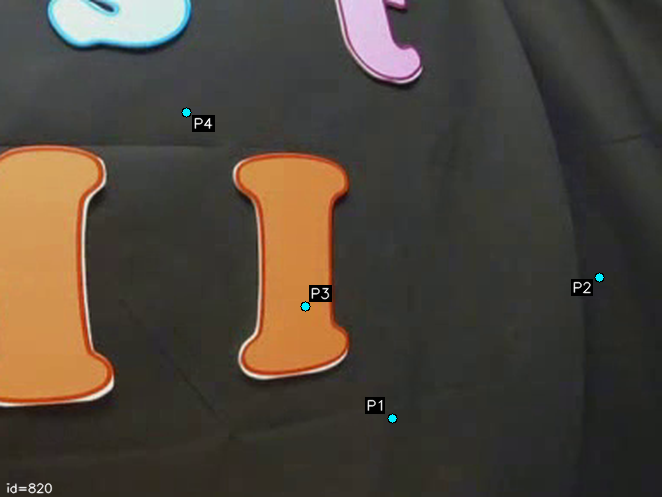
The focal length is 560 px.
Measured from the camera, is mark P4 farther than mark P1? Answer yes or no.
no

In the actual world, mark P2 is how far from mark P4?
Around 0.895 m.

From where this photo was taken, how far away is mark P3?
It's roughly 0.764 m from the lens.

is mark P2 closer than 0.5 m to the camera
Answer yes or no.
no

